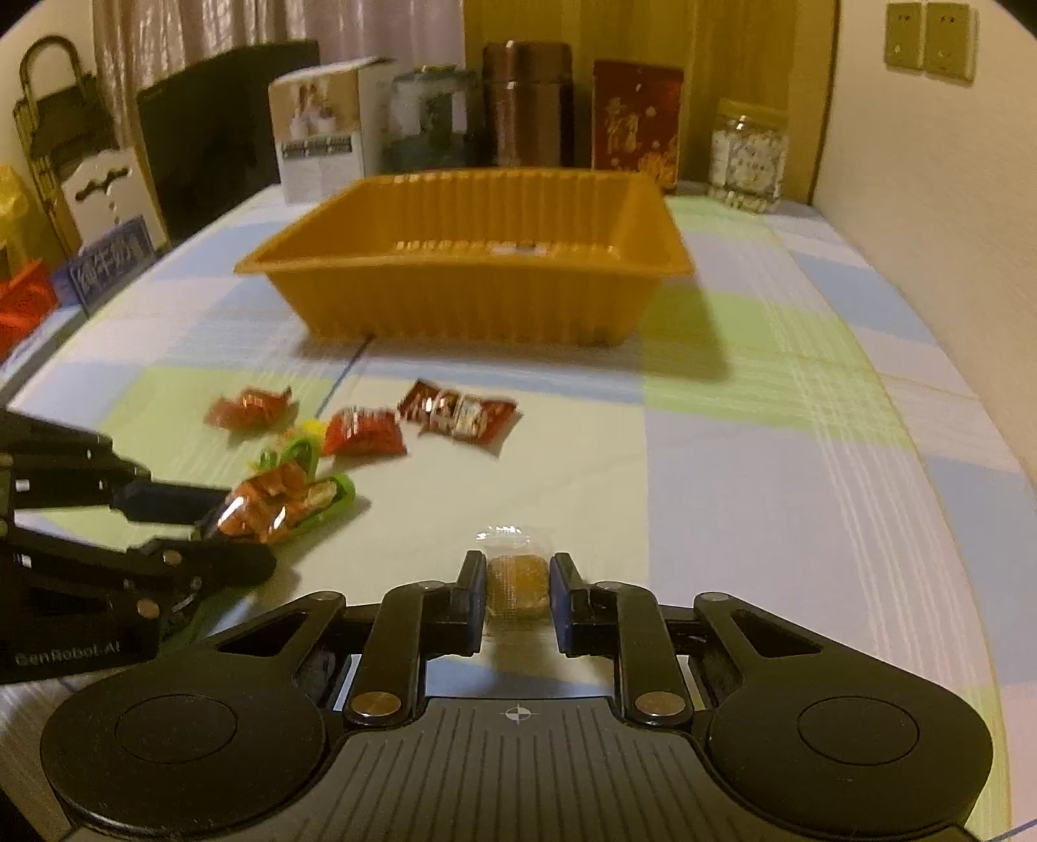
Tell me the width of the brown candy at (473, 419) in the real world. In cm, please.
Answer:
2.0 centimeters
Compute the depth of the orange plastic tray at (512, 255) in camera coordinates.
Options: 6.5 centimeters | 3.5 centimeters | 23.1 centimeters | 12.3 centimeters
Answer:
23.1 centimeters
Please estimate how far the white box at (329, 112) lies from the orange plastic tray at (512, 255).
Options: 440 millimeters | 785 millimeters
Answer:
440 millimeters
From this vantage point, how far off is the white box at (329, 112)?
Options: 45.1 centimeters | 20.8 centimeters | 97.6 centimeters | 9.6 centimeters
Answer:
45.1 centimeters
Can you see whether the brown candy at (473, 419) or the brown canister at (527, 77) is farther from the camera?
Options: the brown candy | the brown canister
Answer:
the brown canister
